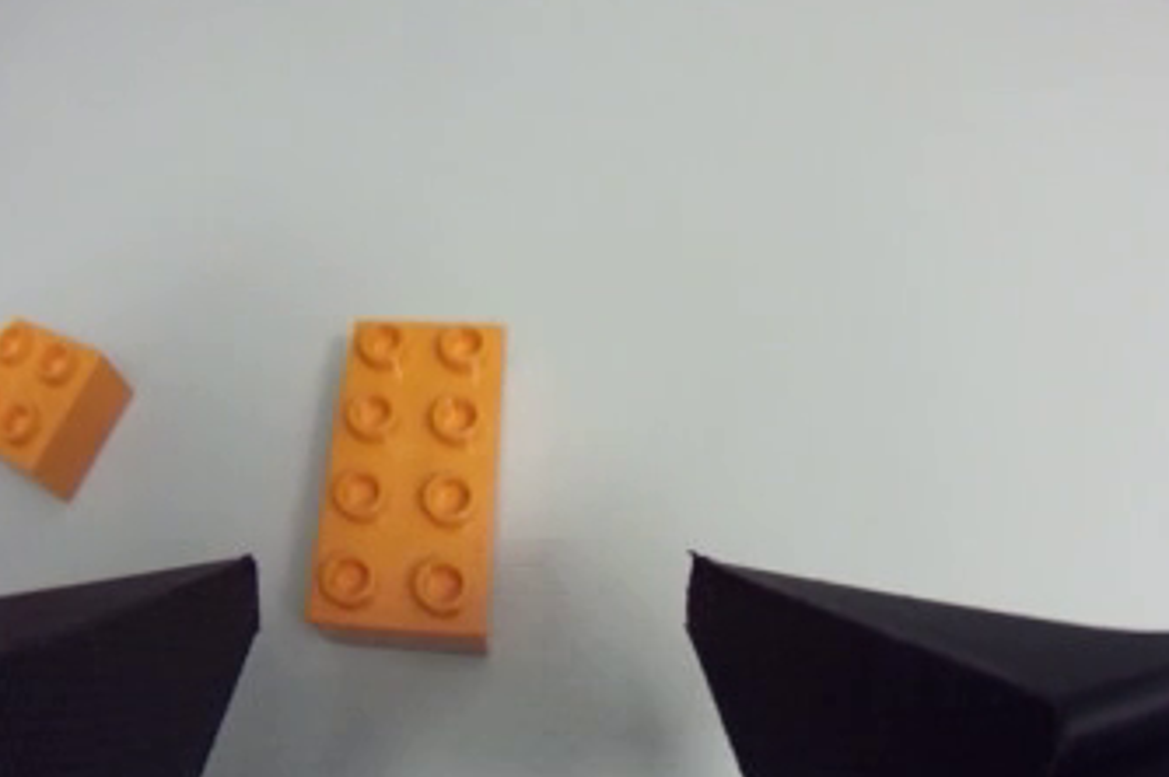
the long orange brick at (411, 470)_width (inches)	1.2
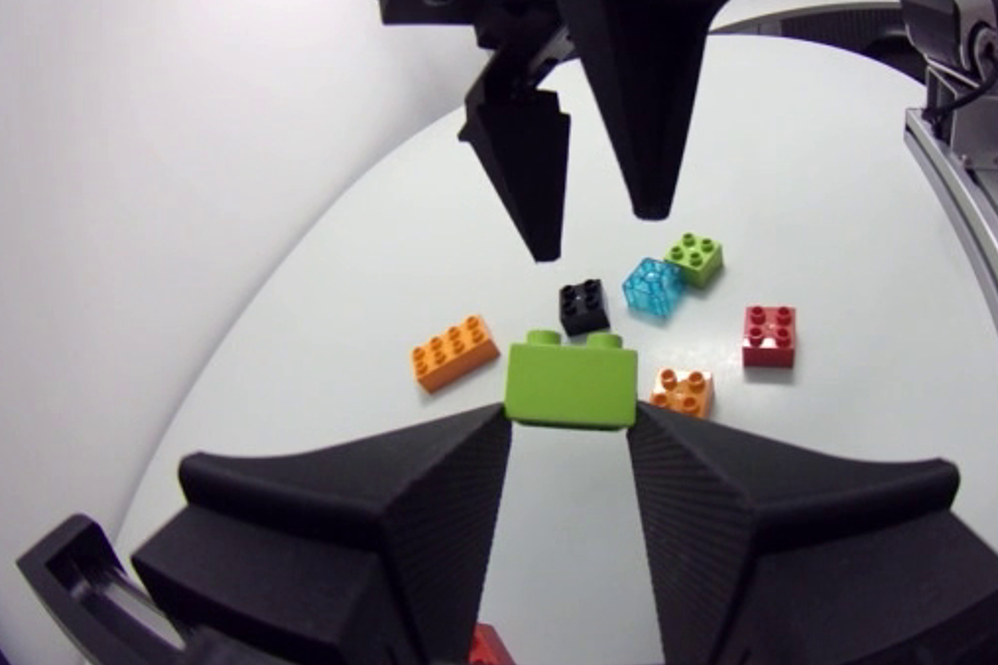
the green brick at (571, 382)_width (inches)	0.8
